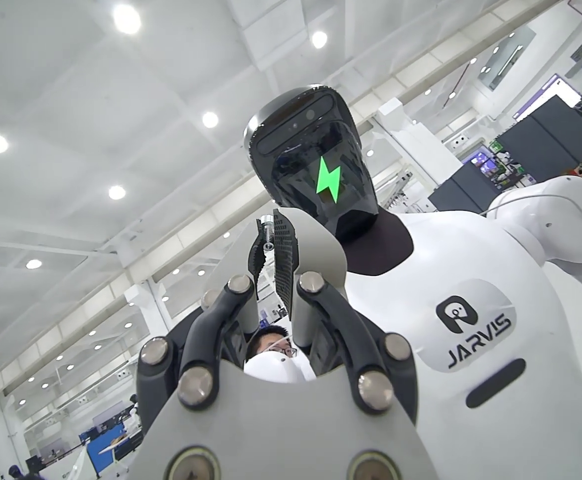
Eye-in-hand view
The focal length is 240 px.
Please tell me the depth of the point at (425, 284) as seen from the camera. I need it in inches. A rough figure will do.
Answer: 10 in
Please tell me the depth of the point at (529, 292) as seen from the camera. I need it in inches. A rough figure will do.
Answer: 9 in
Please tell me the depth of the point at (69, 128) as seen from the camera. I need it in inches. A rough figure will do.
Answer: 98 in
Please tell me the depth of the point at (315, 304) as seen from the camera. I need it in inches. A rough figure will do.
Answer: 3 in
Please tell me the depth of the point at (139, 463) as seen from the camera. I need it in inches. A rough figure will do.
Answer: 2 in
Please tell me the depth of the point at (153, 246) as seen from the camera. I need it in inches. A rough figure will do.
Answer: 188 in
